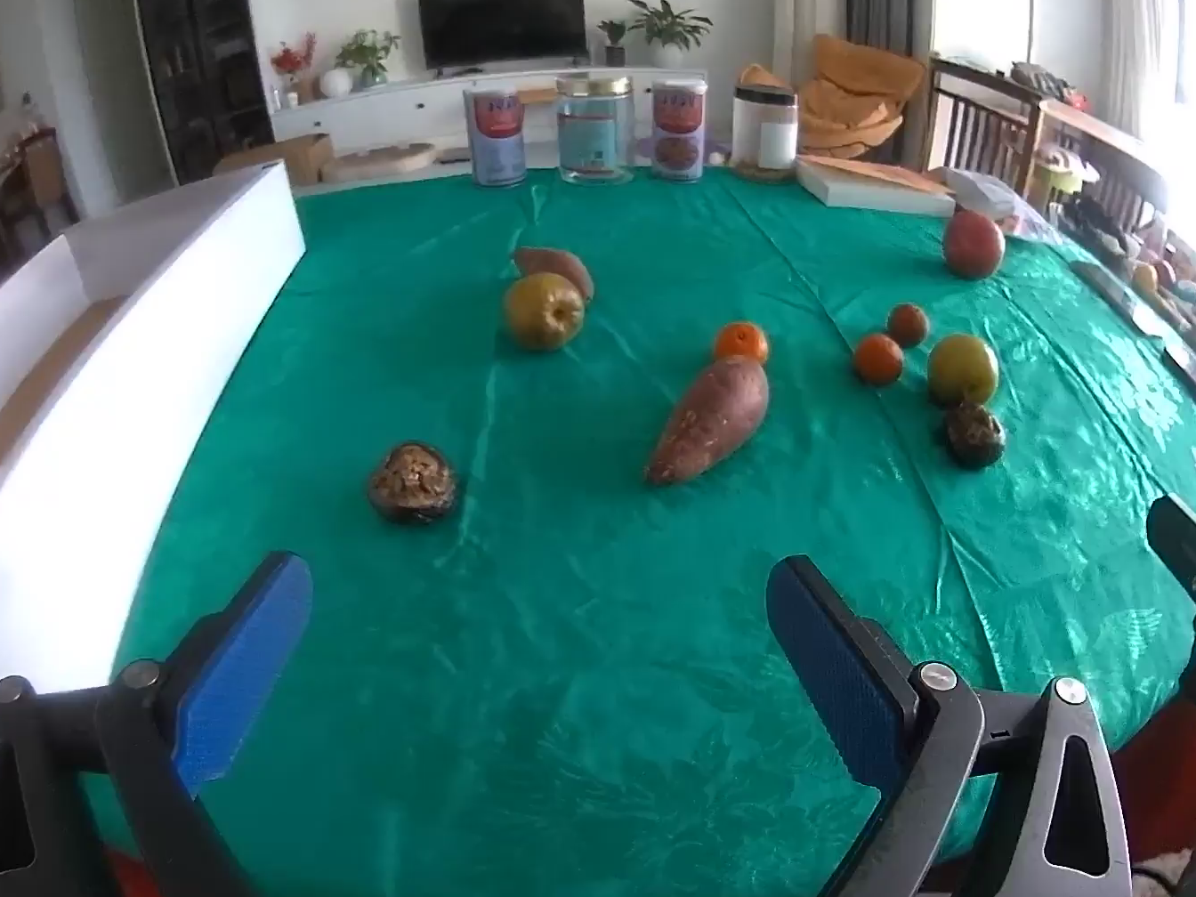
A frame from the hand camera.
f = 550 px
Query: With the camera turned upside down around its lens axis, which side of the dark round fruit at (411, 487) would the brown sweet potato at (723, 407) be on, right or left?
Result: Left
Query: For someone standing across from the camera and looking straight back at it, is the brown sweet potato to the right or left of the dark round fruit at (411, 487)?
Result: Left
